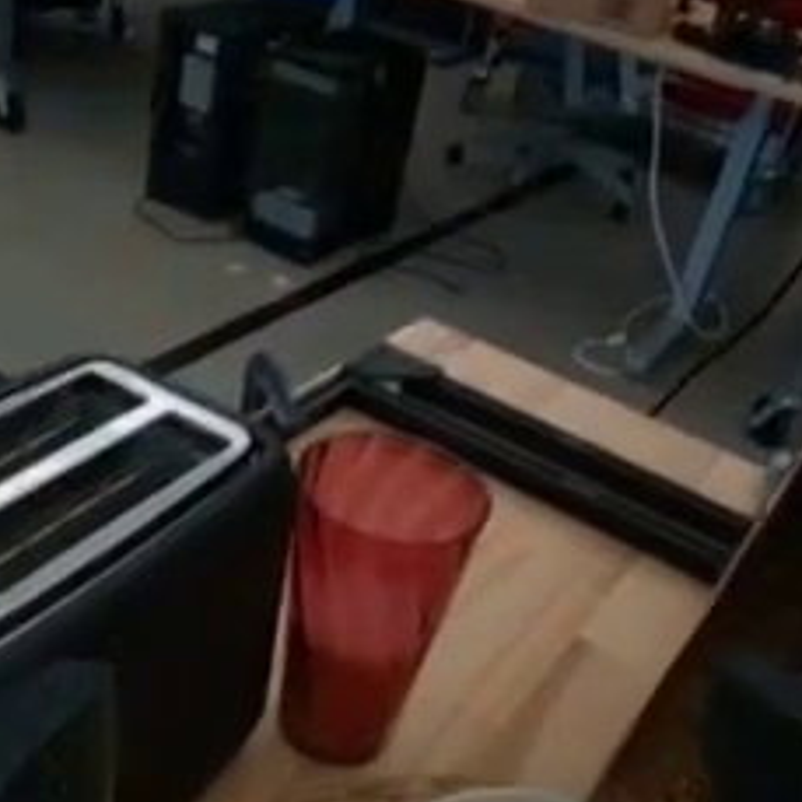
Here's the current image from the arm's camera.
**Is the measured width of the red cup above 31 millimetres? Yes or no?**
Yes

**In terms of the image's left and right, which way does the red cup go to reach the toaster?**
left

